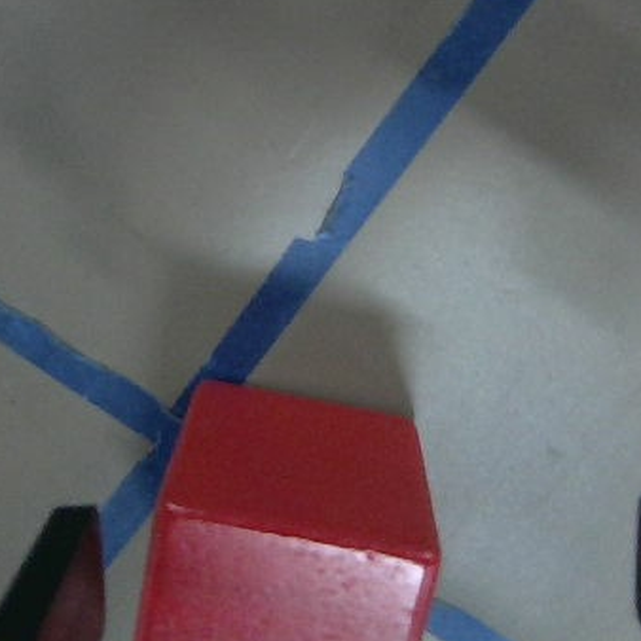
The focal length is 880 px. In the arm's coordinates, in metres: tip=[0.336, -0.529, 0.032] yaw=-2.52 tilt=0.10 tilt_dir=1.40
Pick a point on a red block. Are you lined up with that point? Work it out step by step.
Red block: pixel (296, 549)
Where the gripper would land: (362, 520)
Gap right in the image ≈ -0.011 m
Gap up in the image ≈ 0.002 m
Image right, in the arm's axes = (cos(yaw), sin(yaw)) = (cos(-2.52), sin(-2.52)) = (-0.813, -0.582)
Image up, in the arm's axes = (-sin(yaw), cos(yaw)) = (0.582, -0.813)
Move = gap right × image right + gap up × image up = -0.011 × (-0.813, -0.582) + 0.002 × (0.582, -0.813) = (0.010, 0.005) m
Goal = tip + move = (0.336, -0.529) + (0.010, 0.005) = (0.346, -0.524) m
Length of the move = √(0.010² + 0.005²) = 0.011 m
Lined up (within 0.02 m)? 0.011 < 0.02, so yes
